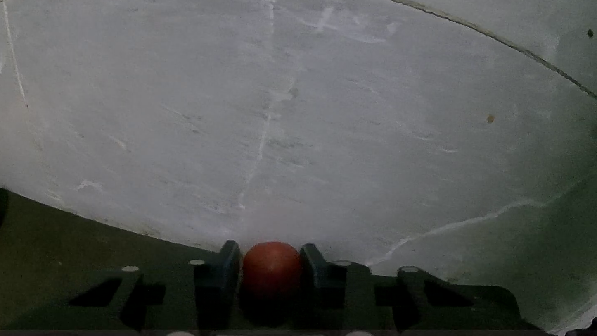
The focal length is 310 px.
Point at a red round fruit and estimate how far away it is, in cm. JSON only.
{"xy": [272, 265], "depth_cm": 14.1}
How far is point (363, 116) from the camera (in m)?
0.114
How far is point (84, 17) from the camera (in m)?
0.097
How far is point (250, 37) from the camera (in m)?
0.100
